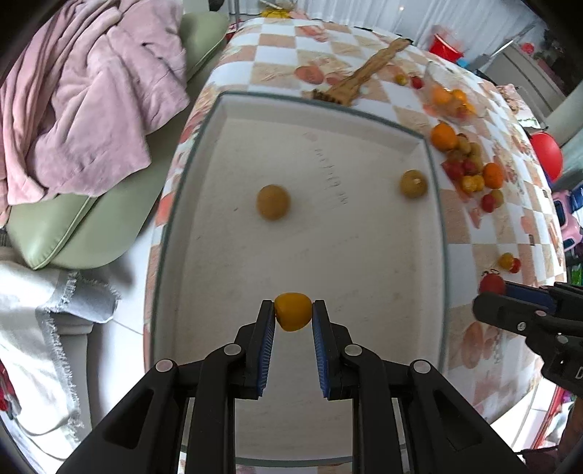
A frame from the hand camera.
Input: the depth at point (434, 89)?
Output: 223 mm
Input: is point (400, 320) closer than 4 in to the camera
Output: No
